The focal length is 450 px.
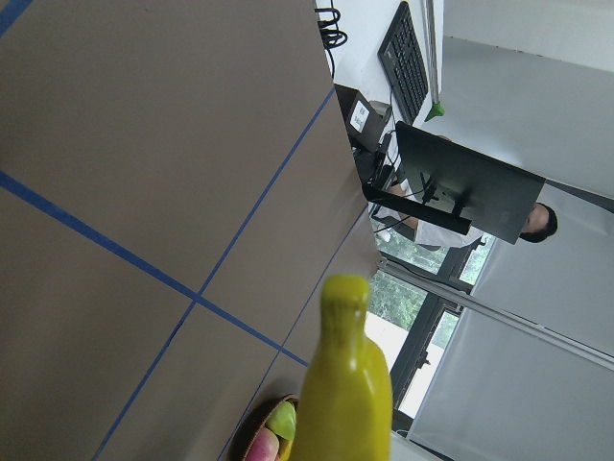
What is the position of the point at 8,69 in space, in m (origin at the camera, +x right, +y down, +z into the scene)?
(-0.210, -0.115, 0.312)

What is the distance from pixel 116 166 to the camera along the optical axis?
1.383 feet

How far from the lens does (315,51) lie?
0.63 m

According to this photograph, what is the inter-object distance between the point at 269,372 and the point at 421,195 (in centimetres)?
63.1

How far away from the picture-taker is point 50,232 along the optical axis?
1.278 feet

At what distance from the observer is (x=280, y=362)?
988mm

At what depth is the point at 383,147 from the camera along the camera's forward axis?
116.5 centimetres

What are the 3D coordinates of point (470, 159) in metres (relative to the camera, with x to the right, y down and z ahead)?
(0.332, -0.147, 0.905)

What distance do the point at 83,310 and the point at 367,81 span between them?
2.672 feet

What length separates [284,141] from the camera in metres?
0.65

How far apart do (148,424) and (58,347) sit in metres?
0.25

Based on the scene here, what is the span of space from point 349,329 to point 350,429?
0.03 metres

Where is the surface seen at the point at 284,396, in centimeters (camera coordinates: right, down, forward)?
(-5.5, 40.0, 109.0)

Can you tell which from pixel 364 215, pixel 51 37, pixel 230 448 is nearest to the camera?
pixel 51 37

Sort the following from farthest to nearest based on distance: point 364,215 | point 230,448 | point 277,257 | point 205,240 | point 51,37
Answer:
point 364,215 > point 230,448 > point 277,257 > point 205,240 > point 51,37

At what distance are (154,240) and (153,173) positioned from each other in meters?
0.08

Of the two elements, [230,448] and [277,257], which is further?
[230,448]

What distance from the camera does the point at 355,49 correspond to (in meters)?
0.93

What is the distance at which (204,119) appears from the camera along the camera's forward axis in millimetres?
498

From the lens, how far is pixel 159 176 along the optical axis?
0.47m

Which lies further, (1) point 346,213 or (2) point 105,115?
(1) point 346,213

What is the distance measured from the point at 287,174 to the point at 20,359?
0.43 m

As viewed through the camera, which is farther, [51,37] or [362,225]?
[362,225]
